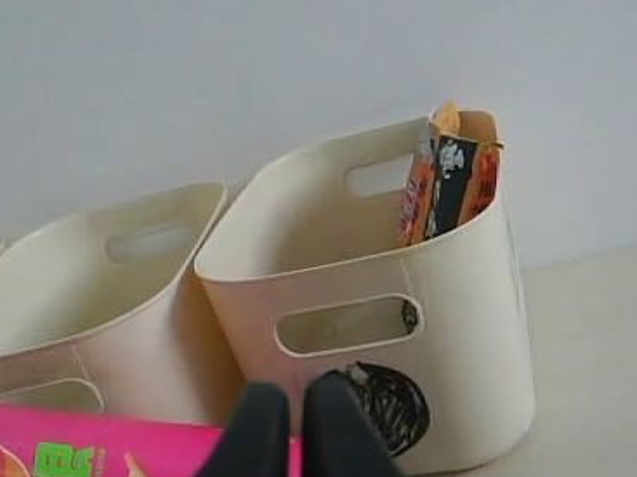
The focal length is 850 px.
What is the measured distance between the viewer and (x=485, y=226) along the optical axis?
0.435m

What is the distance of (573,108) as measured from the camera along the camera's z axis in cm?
63.0

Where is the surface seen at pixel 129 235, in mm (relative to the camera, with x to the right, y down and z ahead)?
(-155, -3, 696)

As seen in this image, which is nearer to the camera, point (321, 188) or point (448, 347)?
point (448, 347)

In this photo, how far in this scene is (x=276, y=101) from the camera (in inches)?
25.63

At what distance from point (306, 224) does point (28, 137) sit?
23.7 centimetres

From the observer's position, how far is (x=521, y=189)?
66.0cm

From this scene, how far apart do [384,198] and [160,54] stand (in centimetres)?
20.4

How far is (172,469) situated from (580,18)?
415 millimetres

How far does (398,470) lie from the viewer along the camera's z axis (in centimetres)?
9.2

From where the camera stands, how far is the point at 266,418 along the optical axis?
10.2cm

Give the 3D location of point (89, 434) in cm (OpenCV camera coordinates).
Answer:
(-10.8, 9.2, 40.5)

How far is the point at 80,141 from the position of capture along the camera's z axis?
0.682m

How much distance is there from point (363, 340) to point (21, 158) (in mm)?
364

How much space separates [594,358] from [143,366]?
0.287 meters

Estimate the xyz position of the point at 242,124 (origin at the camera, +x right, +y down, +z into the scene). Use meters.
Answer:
(-0.060, -0.089, 0.661)

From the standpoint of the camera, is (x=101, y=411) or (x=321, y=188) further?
(x=321, y=188)

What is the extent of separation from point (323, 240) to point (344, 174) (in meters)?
0.054

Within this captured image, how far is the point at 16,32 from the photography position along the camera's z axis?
0.649 m

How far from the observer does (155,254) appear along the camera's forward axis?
69.9cm

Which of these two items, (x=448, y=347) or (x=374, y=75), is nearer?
(x=448, y=347)
